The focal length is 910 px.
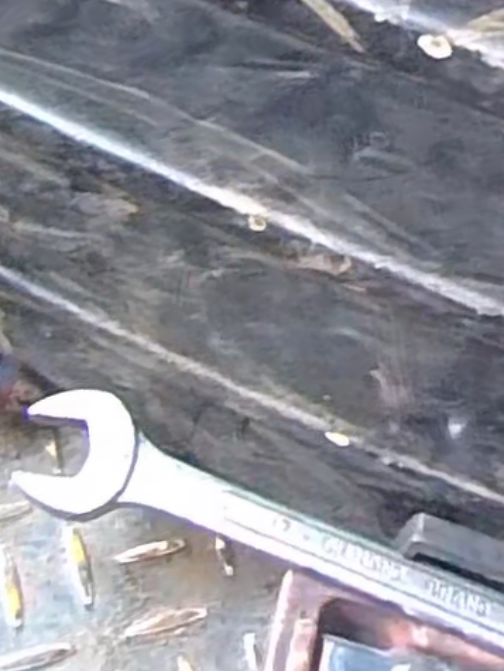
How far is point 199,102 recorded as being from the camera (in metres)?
0.164

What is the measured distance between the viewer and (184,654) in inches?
9.91

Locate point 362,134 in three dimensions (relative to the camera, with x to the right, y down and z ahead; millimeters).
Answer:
(19, -35, 157)

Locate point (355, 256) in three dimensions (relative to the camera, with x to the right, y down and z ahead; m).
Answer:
(0.020, -0.016, 0.178)

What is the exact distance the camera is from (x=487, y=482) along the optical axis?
224mm

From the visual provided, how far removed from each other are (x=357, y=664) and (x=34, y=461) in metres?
0.107

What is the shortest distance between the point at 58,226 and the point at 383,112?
0.088m

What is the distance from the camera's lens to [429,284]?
0.582 ft

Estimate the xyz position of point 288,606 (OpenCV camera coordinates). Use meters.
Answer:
(0.009, 0.069, 0.237)

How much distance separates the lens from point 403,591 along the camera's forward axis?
237 millimetres

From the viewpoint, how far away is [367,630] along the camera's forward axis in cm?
24.8

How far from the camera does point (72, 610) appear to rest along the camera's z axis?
0.823ft

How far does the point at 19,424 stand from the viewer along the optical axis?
272 millimetres

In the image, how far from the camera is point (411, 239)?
6.77 inches
